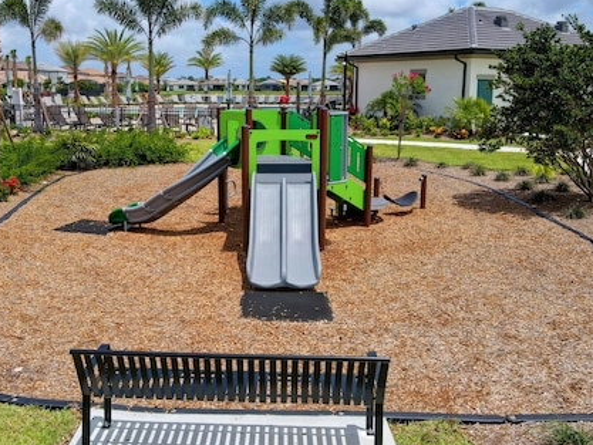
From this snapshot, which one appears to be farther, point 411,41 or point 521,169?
point 411,41

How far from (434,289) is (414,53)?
851 inches

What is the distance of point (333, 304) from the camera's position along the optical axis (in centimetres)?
699

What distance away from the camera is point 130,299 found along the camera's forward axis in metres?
7.04

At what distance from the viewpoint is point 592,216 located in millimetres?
11277

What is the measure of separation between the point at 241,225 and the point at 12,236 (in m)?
3.44

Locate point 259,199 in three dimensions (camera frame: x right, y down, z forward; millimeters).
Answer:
(-467, -286, 8461)

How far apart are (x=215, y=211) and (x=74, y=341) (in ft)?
20.0

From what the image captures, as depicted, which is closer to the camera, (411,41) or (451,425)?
(451,425)

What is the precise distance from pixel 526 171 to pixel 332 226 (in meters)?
6.91

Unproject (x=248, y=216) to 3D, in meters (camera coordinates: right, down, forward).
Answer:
(-0.64, -0.07, 8.82)

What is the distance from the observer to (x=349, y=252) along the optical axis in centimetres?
911

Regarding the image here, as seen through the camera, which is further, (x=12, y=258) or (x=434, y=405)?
(x=12, y=258)

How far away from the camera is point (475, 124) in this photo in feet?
79.0

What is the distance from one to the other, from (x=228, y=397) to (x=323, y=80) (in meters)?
33.1

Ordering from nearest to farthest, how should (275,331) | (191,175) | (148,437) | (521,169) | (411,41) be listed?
(148,437) → (275,331) → (191,175) → (521,169) → (411,41)

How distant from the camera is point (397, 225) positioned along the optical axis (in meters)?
10.7

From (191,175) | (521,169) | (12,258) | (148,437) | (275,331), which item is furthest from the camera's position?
(521,169)

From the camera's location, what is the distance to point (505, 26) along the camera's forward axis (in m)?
29.0

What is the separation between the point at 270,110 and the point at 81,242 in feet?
12.1

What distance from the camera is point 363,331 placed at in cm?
627

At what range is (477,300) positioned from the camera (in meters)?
7.21

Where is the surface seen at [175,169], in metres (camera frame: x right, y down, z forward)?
(-2.96, -1.29, 16.39)
